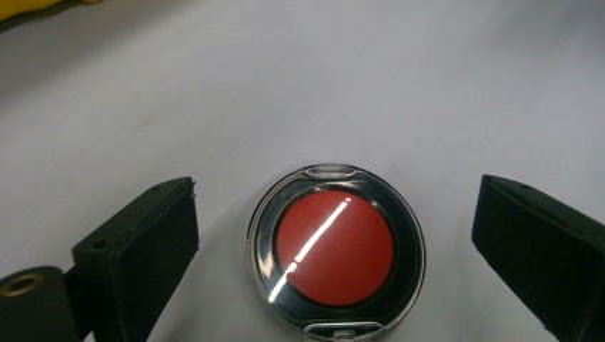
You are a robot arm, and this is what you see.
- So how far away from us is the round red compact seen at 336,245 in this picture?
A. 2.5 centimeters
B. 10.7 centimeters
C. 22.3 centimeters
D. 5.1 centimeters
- B.
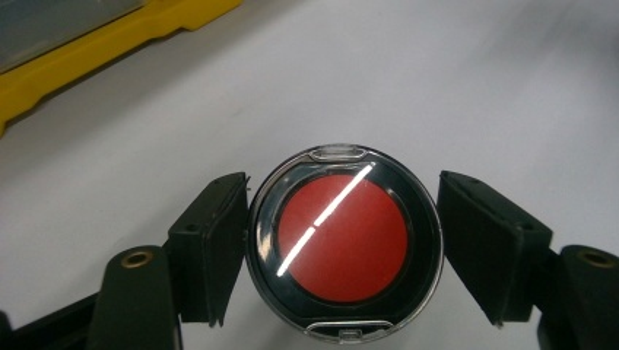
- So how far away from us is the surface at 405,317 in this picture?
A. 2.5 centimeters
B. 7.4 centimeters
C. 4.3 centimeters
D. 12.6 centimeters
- B.
